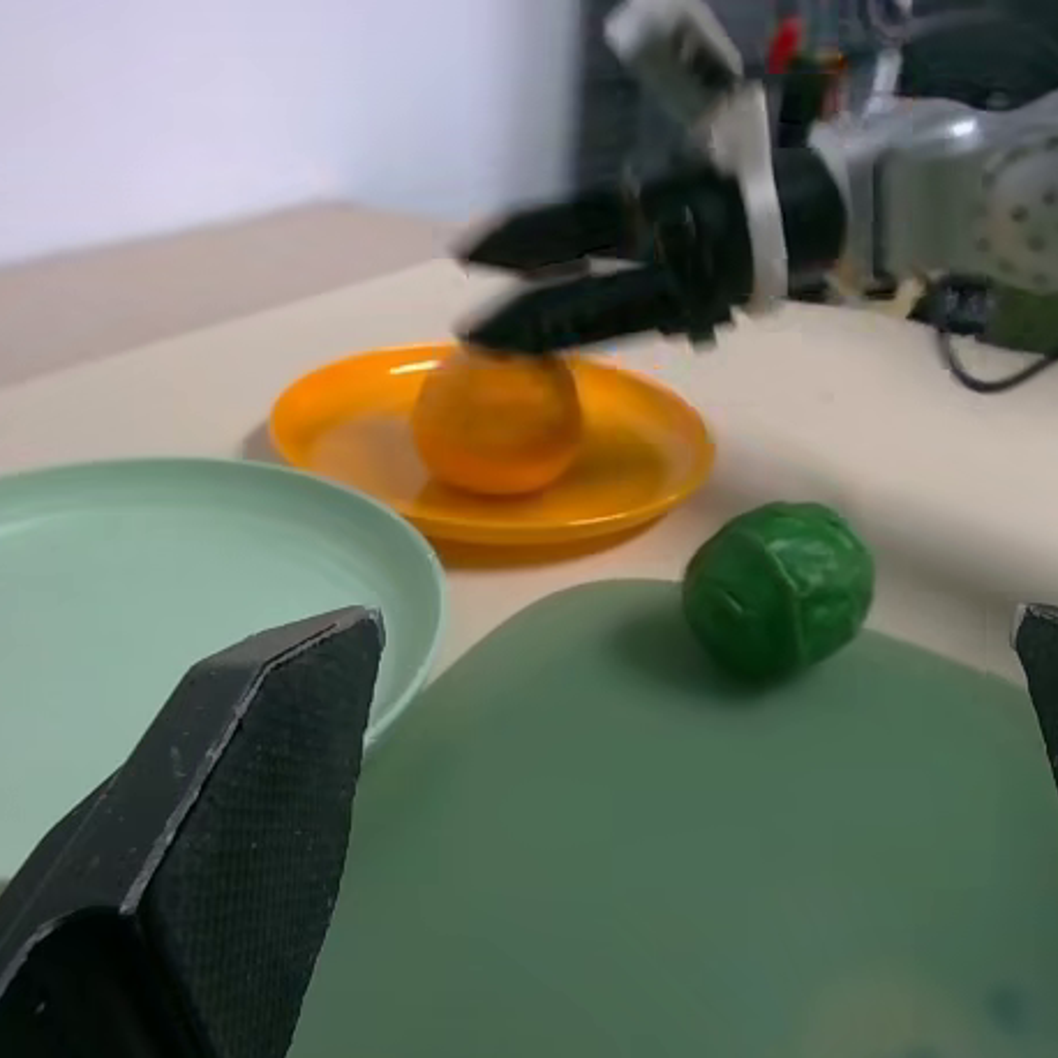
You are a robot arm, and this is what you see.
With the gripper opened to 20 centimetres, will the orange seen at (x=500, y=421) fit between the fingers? Yes
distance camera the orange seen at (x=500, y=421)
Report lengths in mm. 360 millimetres
